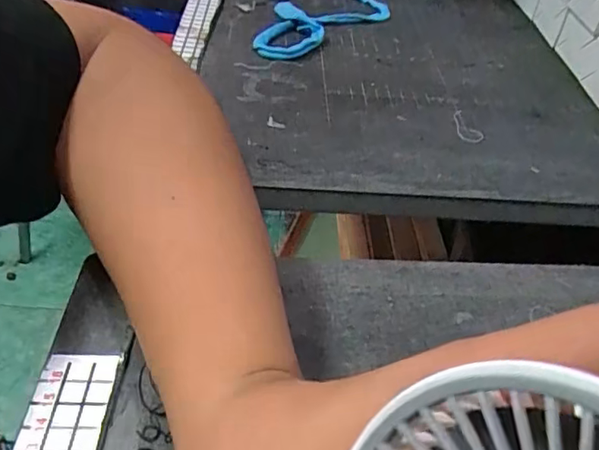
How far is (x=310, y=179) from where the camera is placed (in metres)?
0.339

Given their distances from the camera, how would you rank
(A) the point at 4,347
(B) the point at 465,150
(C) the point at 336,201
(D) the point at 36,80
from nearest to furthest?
(D) the point at 36,80, (C) the point at 336,201, (B) the point at 465,150, (A) the point at 4,347

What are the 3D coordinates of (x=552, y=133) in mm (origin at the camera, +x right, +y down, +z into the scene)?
(185, -67, 405)

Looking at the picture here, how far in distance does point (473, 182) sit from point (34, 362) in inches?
43.95

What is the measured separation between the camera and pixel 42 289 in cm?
138.0

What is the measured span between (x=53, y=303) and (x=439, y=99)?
1.166 m

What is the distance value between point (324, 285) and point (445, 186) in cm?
11.8

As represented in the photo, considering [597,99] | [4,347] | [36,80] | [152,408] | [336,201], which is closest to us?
[152,408]

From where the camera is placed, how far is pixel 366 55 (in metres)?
0.478

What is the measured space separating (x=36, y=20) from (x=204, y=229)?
0.441 feet

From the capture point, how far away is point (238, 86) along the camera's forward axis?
0.414 m

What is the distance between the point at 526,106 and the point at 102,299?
34.6 centimetres

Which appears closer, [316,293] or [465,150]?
[316,293]

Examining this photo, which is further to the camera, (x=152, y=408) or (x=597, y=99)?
(x=597, y=99)

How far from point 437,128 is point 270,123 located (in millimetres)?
118

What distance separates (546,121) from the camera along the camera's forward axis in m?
0.421

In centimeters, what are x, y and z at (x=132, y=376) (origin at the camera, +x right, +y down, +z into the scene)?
(-6.7, 6.1, 22.8)

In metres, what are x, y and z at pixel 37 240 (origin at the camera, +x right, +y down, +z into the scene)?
(-0.691, 0.041, 1.497)

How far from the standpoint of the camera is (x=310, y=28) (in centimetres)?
49.3

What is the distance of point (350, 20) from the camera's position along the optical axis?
21.34 inches

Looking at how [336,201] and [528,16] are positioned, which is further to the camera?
[528,16]

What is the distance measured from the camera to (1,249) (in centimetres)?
142.6

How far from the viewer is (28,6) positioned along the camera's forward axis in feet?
0.864
